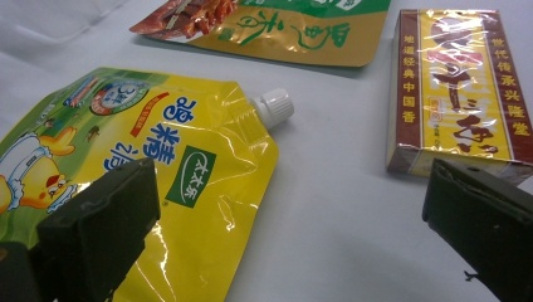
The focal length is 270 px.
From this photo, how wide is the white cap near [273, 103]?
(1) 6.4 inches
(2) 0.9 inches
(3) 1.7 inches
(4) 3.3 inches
2
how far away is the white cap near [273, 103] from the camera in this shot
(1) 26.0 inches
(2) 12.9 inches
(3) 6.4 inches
3
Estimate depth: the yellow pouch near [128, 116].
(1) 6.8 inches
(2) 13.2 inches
1
